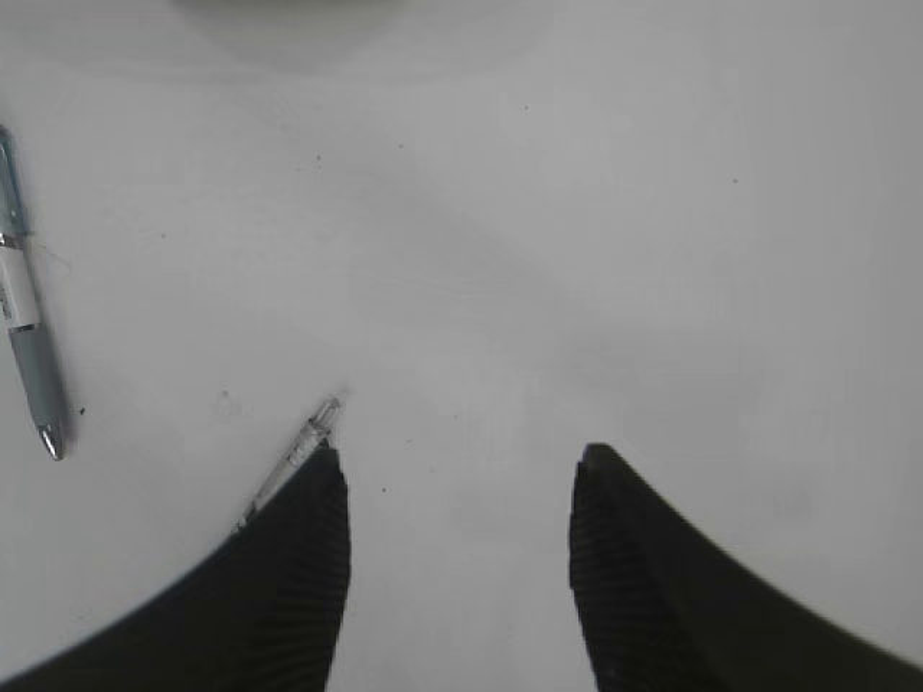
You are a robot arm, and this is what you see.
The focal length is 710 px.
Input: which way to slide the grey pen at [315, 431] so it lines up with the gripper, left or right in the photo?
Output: Right.
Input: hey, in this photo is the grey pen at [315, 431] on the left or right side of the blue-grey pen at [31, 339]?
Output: Right.
